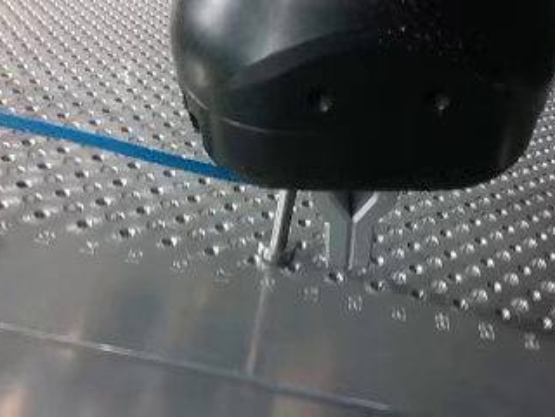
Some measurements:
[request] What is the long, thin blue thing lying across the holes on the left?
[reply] A blue strip or cord
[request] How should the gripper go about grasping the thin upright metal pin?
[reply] Close the jaws gently around its shaft and lift it straight up so it doesn't bind in the hole.
[request] Estimate the camera's range to the surface at (358, 273). (Unit: m) Format: JSON
[reply] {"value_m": 0.250}
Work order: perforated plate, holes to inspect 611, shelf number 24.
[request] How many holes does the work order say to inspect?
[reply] 611 holes
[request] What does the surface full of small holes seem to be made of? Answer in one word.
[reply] Metal
